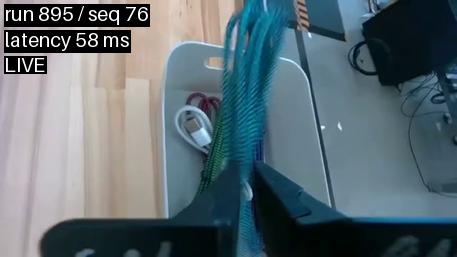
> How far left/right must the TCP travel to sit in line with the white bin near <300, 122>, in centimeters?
6.2 cm right.
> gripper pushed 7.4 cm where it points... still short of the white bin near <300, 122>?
Yes.
